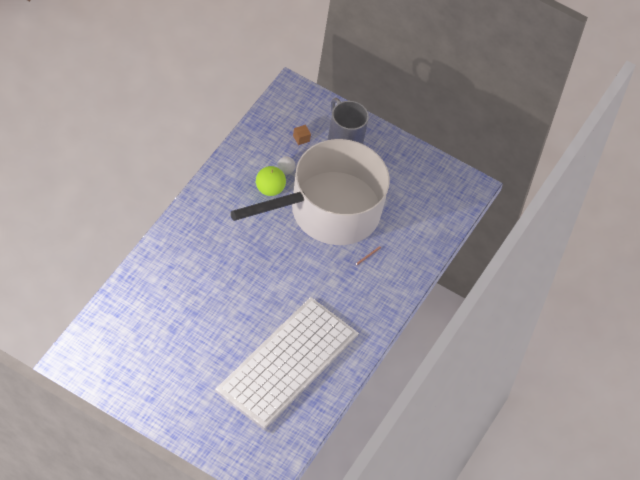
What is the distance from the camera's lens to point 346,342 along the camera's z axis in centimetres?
373.8

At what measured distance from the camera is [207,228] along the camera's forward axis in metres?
3.879

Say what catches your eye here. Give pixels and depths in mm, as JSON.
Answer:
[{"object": "mug", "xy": [348, 121], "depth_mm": 4051}, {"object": "block", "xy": [302, 134], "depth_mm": 4012}]

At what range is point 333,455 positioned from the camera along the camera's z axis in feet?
14.798

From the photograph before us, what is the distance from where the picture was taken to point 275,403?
11.930 ft

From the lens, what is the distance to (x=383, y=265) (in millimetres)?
3872

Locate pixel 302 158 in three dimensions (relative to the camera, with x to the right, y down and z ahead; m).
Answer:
(-0.037, -0.173, 3.872)

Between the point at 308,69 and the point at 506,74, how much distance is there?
47.00 inches

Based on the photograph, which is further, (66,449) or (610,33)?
(610,33)

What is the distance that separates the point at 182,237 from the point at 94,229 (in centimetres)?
100.4

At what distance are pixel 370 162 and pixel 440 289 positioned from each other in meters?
0.969

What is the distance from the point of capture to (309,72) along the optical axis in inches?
204.55

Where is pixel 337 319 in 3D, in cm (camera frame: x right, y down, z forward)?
(3.6, 16.4, 376.7)

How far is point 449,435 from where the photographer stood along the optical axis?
12.741ft

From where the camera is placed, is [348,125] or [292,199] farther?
[348,125]

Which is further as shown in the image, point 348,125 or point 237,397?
point 348,125

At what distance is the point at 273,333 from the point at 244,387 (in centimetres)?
14.4

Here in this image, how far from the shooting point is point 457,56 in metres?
4.149
